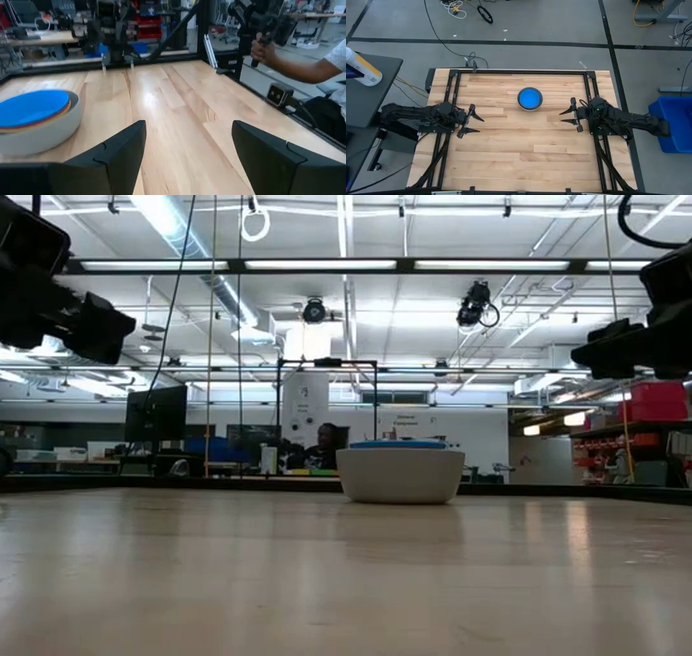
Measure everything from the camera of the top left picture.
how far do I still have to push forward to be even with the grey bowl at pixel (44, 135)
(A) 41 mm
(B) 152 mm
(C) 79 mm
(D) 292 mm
(B)
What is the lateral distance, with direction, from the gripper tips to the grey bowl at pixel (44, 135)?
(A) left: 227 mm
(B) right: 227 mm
(A)
